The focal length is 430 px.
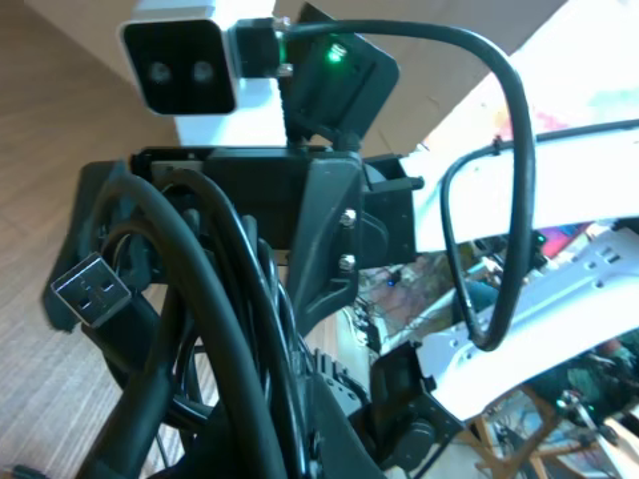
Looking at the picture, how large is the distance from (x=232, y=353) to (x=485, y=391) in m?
0.356

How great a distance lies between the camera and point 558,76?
2193mm

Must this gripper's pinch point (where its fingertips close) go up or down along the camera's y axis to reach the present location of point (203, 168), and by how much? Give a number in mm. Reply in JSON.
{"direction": "up", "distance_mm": 64}

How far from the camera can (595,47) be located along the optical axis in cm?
212.1

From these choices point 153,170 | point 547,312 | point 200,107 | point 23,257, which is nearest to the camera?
point 200,107

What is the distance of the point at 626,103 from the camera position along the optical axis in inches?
87.57

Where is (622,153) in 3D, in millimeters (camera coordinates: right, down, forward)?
(181, -52, 274)

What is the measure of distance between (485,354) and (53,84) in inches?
25.81

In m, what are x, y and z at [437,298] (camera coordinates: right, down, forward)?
(0.727, 0.370, 2.768)

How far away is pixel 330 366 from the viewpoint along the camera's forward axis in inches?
22.16

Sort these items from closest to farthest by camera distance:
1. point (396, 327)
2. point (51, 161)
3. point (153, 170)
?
point (153, 170) < point (51, 161) < point (396, 327)

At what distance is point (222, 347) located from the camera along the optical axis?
0.068m

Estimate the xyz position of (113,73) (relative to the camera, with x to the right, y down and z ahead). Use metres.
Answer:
(-0.375, -0.303, 0.754)

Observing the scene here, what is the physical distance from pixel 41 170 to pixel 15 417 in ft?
0.950

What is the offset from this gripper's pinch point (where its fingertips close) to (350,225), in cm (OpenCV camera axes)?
(2.2, -4.0, 8.7)

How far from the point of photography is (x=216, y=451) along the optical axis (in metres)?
0.059

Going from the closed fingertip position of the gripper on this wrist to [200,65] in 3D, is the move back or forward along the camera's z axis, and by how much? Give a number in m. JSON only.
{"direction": "forward", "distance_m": 0.063}

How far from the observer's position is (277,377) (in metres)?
0.075

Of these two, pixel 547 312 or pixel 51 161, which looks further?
pixel 51 161

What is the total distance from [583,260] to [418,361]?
15.5 centimetres

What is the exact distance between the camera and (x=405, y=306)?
2.810 metres

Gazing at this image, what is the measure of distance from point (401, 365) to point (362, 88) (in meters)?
0.261

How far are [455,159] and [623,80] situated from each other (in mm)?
2427

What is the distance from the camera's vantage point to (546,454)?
2194 millimetres

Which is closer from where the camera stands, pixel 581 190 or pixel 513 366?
pixel 581 190

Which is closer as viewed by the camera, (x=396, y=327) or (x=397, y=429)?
(x=397, y=429)

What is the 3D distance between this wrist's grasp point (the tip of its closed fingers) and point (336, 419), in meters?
0.027
